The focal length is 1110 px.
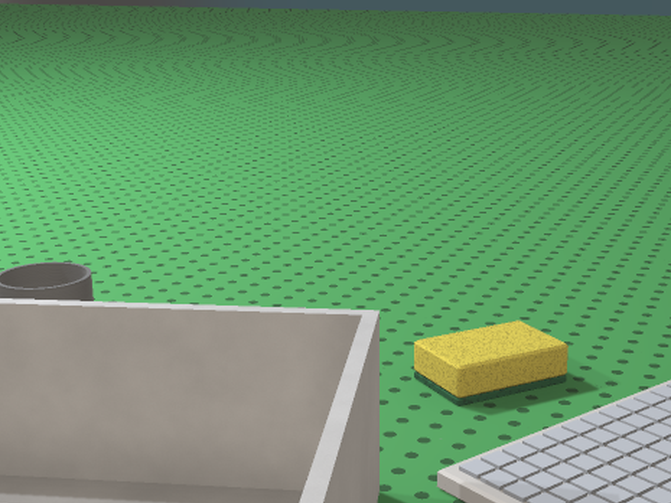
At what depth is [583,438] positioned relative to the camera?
72.0 centimetres

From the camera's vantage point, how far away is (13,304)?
0.676 meters

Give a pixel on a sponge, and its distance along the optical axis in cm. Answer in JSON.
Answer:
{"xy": [489, 362], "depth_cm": 81.7}

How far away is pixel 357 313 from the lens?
0.651 m

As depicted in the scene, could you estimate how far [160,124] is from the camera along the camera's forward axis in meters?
2.085

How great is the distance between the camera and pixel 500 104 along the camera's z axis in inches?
90.31

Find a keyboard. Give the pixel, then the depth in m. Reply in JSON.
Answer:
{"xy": [655, 461], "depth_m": 0.687}

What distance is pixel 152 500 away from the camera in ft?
2.214

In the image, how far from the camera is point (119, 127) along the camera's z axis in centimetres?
205.8

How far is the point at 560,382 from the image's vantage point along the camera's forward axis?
33.59 inches
